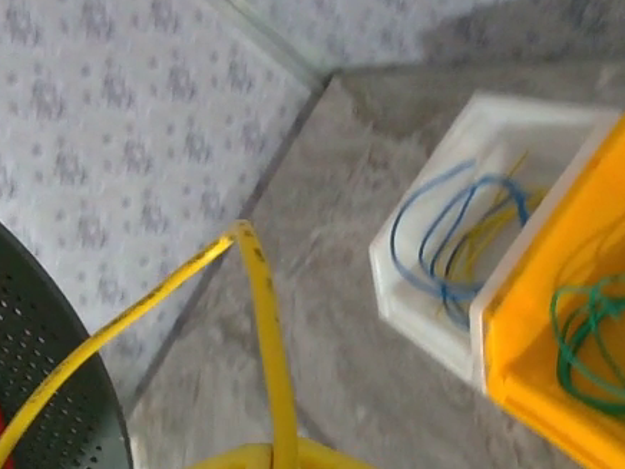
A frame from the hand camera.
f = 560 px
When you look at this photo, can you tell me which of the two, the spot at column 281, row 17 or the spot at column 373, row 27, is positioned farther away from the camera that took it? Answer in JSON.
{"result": "spot at column 281, row 17"}

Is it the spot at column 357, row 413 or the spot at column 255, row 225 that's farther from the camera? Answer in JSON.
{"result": "spot at column 255, row 225"}

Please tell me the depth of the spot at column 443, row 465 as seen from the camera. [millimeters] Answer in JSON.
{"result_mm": 390}

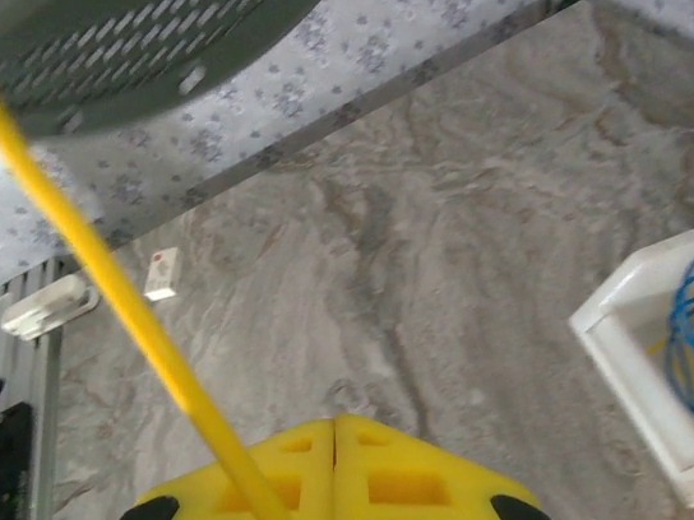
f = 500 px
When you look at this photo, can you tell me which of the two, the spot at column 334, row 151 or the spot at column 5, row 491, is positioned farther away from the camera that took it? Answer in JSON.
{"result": "spot at column 334, row 151"}

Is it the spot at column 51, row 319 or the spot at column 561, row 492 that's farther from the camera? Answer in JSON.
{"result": "spot at column 51, row 319"}

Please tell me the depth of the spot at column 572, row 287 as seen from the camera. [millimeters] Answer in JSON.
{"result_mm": 382}

